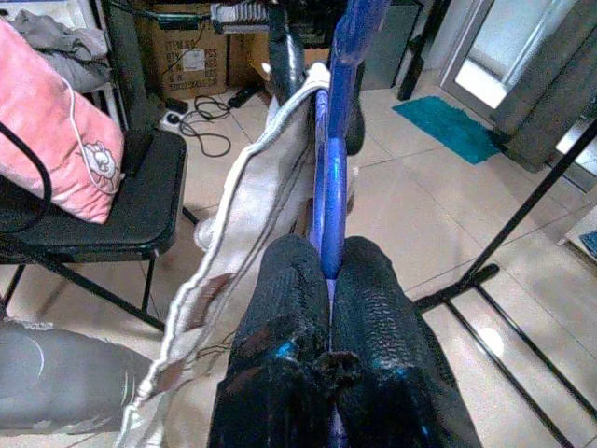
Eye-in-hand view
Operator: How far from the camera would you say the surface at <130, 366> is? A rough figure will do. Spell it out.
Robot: four hundred twenty-six millimetres
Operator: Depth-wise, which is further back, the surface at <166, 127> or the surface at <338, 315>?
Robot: the surface at <166, 127>
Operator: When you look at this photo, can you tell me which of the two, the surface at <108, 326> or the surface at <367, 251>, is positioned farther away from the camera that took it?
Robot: the surface at <108, 326>
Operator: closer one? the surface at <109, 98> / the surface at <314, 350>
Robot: the surface at <314, 350>
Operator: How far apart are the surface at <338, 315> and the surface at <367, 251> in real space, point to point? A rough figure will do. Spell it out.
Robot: twenty-one millimetres
